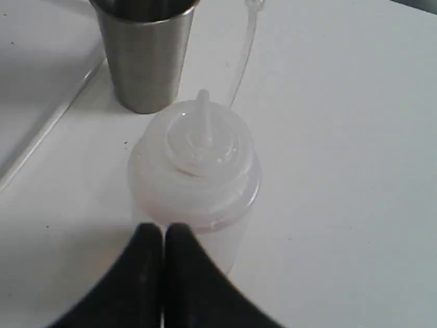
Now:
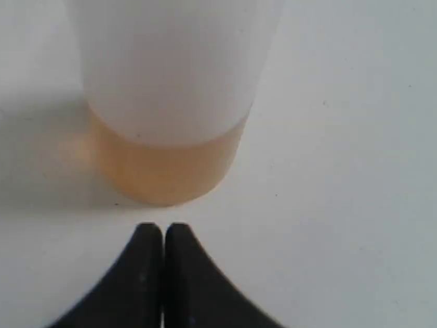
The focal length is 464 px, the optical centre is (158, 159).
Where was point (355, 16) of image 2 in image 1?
[310, 169]
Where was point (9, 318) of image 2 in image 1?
out of view
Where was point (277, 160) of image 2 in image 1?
[248, 281]
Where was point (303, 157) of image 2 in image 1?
[266, 279]
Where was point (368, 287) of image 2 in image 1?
out of view
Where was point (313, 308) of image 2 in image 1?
out of view
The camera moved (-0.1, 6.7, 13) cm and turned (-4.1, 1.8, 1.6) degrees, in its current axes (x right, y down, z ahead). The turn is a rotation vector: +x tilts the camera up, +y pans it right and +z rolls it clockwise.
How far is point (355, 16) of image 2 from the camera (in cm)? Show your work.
Match in image 1: (310, 169)
Lens distortion: small
Corrected for the turn = (310, 169) rotated by (4.1, -1.8, -1.6) degrees = (294, 132)
Parallax in y = 132 − 16 = 116 px
Pixels from centre = 132 − 159 = -27 px
Depth = (focal length × move down − pixels from centre × move ahead) ÷ parallax = (464 × 6.7 − (-27) × 13) ÷ 116 = (3108.8 − (-351)) ÷ 116 = 3459.8 ÷ 116 = 29.8 cm
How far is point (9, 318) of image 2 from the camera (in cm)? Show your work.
Match in image 1: out of view, so can't triangulate
Depth ≈ 19.7 cm
